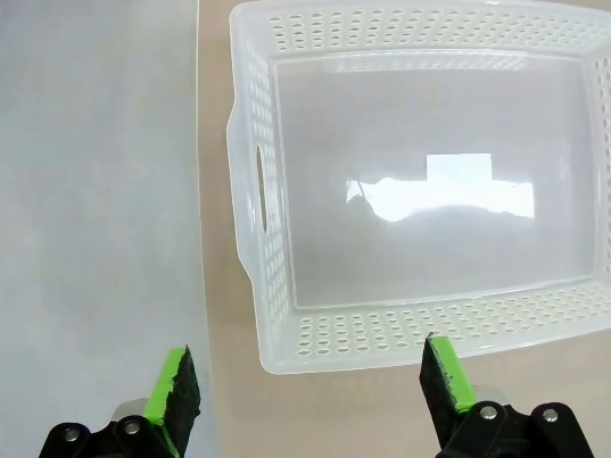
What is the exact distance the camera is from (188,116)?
1023mm

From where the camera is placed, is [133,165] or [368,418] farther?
[133,165]

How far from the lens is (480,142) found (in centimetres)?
28.1

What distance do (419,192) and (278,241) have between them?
0.350 feet

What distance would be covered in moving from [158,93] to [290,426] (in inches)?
37.02

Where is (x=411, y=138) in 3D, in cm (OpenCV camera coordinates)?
(7.6, -6.5, 28.3)

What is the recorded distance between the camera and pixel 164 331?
1116mm

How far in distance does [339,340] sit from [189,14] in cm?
102.6

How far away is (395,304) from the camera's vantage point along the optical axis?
11.74 inches

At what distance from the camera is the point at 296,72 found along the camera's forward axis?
0.280m

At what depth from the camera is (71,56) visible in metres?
1.000

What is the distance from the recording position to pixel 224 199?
294 mm

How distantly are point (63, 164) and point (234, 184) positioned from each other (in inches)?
42.64

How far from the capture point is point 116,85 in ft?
3.326

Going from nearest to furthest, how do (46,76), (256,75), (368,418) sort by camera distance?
(256,75), (368,418), (46,76)

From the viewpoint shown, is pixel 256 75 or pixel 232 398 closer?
pixel 256 75

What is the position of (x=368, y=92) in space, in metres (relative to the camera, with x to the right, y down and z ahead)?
(0.045, -0.097, 0.280)

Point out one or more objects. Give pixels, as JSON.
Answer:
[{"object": "white plastic basket", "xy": [444, 331]}]
